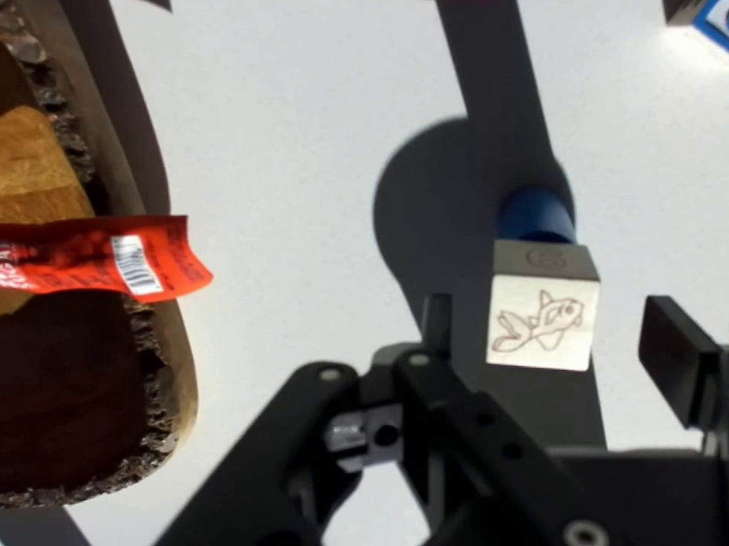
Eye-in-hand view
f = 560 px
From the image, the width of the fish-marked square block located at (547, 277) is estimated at 30 mm.
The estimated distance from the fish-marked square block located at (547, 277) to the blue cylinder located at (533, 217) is 56 mm.
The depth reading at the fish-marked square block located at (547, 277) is 155 mm.
